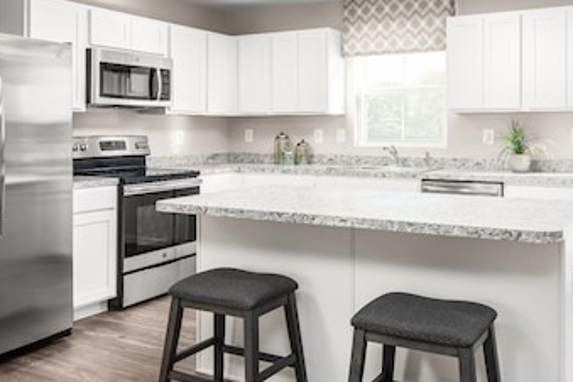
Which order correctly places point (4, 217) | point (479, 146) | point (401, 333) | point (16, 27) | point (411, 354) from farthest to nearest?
point (479, 146) → point (16, 27) → point (4, 217) → point (411, 354) → point (401, 333)

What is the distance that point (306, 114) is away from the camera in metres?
5.84

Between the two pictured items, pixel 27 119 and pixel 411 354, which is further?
pixel 27 119

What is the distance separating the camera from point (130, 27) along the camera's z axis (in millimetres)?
5087

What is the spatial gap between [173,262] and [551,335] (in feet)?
11.0

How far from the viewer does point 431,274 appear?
2.50 metres

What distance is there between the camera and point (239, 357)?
3070mm

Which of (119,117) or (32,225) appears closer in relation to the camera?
(32,225)

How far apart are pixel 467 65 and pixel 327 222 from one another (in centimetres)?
299

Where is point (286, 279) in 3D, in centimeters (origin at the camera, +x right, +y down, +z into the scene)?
(0, 37, 270)

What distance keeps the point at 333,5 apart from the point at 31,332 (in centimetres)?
371

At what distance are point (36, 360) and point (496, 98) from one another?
351 centimetres

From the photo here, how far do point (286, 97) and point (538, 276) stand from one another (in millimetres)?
3893

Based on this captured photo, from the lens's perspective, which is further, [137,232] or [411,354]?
[137,232]

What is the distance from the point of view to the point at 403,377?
2583 mm

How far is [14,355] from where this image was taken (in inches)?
145

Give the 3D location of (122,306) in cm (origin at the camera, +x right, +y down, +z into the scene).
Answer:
(-111, 80, 463)

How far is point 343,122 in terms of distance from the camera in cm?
596

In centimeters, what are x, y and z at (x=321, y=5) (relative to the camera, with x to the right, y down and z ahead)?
(33, -165, 596)

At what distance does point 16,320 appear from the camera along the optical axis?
3.62m

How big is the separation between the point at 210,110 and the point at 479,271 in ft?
12.8

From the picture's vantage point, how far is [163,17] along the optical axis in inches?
230

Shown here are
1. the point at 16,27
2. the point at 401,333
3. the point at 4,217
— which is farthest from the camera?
the point at 16,27
